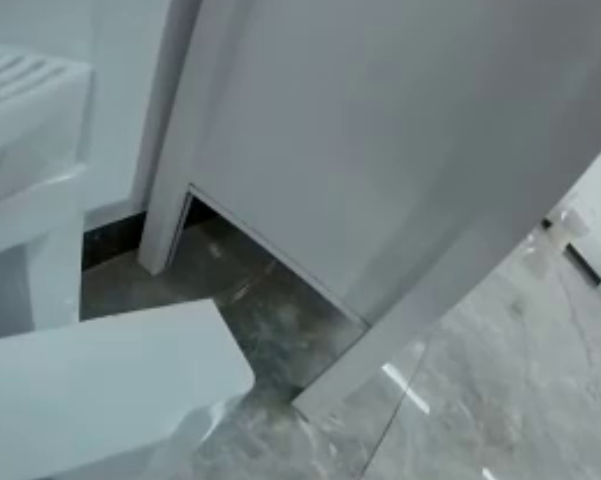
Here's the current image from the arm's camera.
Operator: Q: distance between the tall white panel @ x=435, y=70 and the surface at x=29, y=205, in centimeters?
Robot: 40.1 centimeters.
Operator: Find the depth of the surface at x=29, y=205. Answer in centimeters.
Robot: 9.4 centimeters.
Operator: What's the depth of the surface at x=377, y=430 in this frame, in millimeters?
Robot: 636 millimeters.
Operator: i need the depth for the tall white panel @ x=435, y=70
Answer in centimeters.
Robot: 38.2 centimeters.
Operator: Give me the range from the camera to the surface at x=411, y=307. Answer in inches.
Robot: 17.7 inches.
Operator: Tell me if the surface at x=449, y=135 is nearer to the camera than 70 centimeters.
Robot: Yes.
